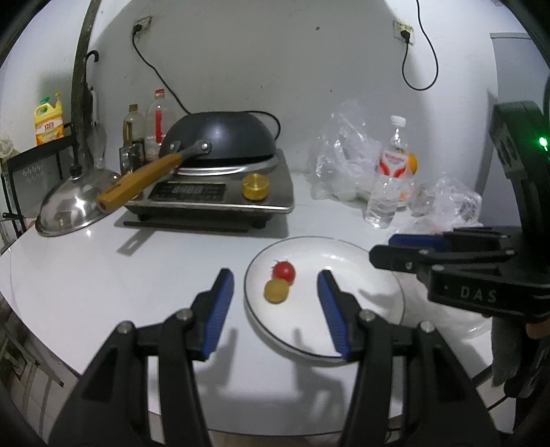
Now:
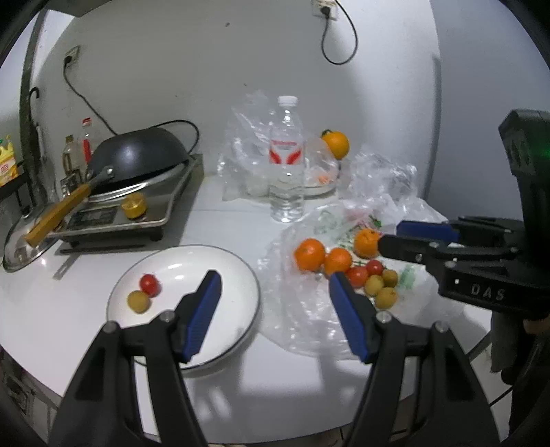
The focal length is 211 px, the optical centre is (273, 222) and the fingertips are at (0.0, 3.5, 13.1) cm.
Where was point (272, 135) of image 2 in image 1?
[381, 148]
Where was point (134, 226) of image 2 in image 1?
[255, 208]
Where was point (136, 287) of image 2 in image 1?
[270, 274]
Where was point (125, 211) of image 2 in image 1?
[244, 192]
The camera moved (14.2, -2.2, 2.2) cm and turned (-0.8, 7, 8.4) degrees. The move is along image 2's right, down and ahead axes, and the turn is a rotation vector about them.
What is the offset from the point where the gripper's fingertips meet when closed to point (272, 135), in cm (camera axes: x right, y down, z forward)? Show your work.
Match in image 1: (381, 148)
Lens distortion: too large to triangulate
Depth by eye ≈ 33.0 cm
Right of the camera ≈ -0.1 cm
Down from the camera ≈ -14.4 cm
From the fingertips = (right, down, depth) - fingertips = (-0.1, -14.4, 33.0) - (0.0, 3.5, 13.1) = (-0.1, -17.9, 19.9) cm
Would closing now pinch that exact spot? no
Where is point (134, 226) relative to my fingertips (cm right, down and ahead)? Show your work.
Match in image 1: (255, 208)
Lens distortion: too large to triangulate
Depth by eye ≈ 26.5 cm
Right of the camera ≈ -20.5 cm
Down from the camera ≈ 0.6 cm
From the fingertips = (right, down, depth) - fingertips = (-20.5, 0.6, 26.5) - (0.0, 3.5, 13.1) = (-20.5, -2.9, 13.4) cm
Would closing now pinch that exact spot? no
